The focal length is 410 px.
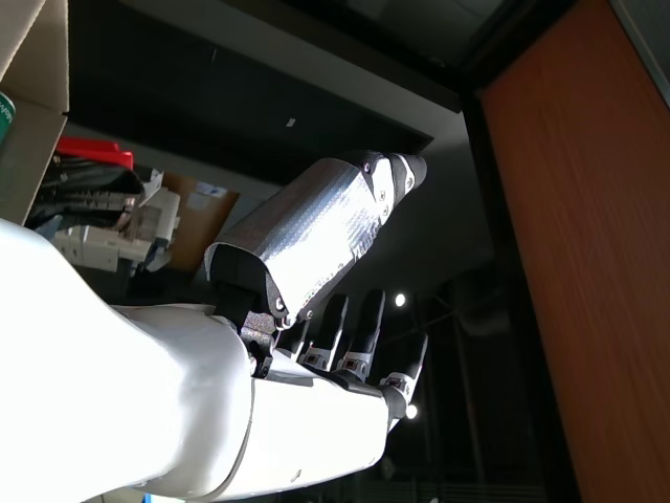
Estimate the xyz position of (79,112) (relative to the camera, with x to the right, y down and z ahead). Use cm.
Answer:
(-160.5, -87.8, 251.4)

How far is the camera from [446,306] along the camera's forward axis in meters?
4.653

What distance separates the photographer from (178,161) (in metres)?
2.822

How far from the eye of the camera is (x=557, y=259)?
2.041 feet

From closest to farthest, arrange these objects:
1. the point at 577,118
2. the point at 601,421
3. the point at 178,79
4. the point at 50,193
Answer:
1. the point at 601,421
2. the point at 577,118
3. the point at 50,193
4. the point at 178,79

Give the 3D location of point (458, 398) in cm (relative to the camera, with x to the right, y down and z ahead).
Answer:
(122.3, 147.5, 418.2)

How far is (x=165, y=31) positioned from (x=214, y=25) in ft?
0.858

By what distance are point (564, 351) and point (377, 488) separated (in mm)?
5033

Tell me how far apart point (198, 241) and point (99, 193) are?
3.468m

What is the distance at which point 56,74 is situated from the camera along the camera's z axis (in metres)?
0.433

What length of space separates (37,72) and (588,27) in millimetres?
778

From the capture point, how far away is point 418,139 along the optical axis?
265.5cm

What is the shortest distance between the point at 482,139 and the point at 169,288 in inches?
202.73

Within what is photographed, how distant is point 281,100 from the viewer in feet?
8.004

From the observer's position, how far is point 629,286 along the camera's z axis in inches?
20.36

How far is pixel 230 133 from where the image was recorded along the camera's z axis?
8.925 feet

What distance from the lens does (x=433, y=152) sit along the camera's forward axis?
8.854 feet

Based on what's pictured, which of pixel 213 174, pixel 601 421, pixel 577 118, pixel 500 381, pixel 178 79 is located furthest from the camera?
pixel 500 381

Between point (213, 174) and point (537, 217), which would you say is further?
point (213, 174)

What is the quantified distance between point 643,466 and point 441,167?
253.6cm

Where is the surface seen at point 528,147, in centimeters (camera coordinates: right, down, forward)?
(33.6, -19.0, 72.3)

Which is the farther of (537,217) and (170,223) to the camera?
(170,223)
